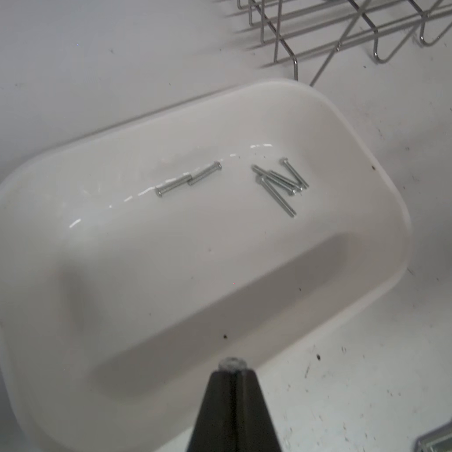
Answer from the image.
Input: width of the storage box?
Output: around 247 millimeters
